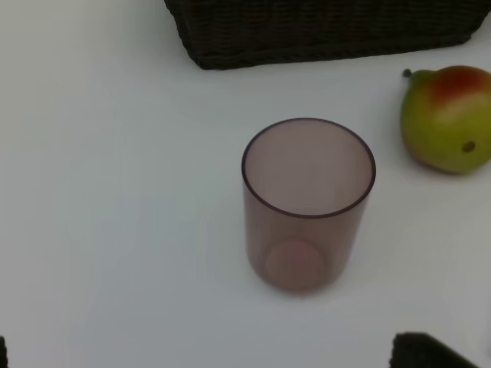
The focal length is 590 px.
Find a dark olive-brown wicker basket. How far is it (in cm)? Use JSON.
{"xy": [313, 19], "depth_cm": 41.1}
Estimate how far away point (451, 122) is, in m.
0.355
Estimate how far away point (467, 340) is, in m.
0.327
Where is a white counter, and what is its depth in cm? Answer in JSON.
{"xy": [59, 215], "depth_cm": 40.8}
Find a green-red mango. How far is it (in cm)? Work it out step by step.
Pixel: (447, 118)
Edges: (445, 68), (445, 172)
Size in pixels = 172 - 68 = 104 px
True size ≈ 6.4 cm
Depth = focal length × true size / size in pixels = 590 × 6.4 / 104 = 36.3 cm
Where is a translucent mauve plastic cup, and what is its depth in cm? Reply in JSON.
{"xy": [309, 205], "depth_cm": 34.0}
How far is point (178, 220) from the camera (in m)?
0.395
